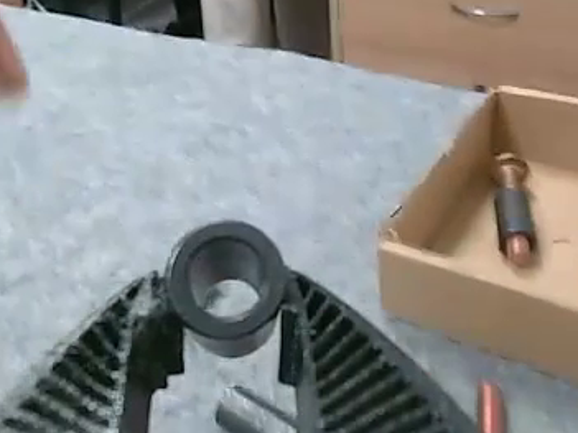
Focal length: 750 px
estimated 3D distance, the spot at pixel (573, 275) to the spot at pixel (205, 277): 10 inches.
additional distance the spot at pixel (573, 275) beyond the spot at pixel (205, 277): 8 inches.
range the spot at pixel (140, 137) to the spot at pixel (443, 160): 8 inches.
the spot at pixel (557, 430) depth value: 11 inches.
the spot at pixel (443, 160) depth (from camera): 14 inches.
